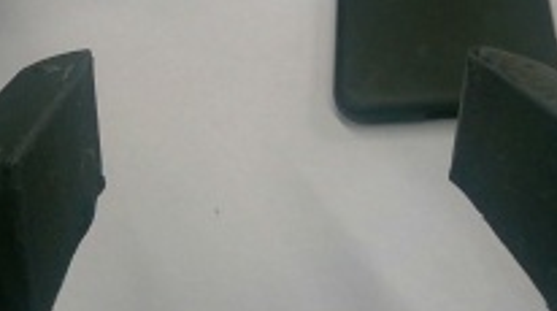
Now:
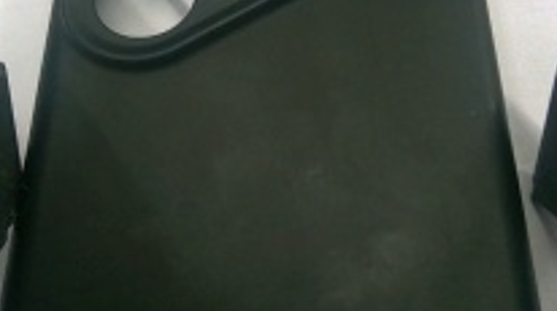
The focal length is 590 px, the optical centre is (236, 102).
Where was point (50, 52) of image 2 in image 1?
out of view
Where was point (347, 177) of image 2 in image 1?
out of view
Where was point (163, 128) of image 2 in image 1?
out of view
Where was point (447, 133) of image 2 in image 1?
out of view
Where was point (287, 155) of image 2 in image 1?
out of view
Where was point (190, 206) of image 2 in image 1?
out of view
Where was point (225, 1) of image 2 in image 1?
out of view
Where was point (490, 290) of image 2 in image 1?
out of view
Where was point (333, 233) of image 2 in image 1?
out of view
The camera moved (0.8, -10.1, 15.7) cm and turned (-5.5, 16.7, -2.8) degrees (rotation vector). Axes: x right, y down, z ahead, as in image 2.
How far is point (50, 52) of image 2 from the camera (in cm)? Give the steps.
Match in image 1: out of view, so can't triangulate
Estimated depth ≈ 10.0 cm
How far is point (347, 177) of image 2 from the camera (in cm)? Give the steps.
Match in image 1: out of view, so can't triangulate
Estimated depth ≈ 8.8 cm
